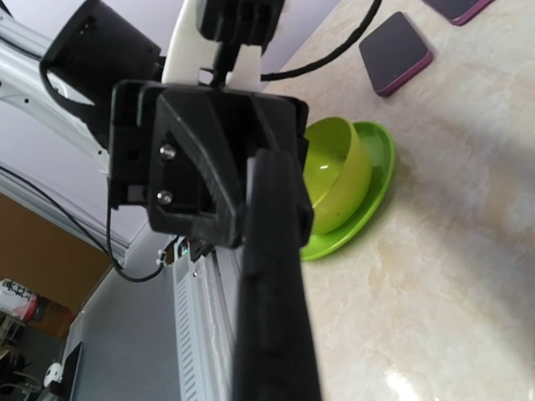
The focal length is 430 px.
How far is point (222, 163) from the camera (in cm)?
14.8
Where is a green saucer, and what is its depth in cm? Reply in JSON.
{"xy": [376, 138], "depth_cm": 37.3}
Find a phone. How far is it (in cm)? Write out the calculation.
Pixel: (394, 52)
Endpoints: (368, 73), (418, 34)
Span in pixels = √((418 - 368)² + (73 - 34)²) = 63 px
Real span ≈ 7.0 cm
Distance from the camera = focal length × real span / span in pixels = 430 × 7.0 / 63 = 47.8 cm
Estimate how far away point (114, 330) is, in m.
0.678
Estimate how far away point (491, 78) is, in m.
0.317
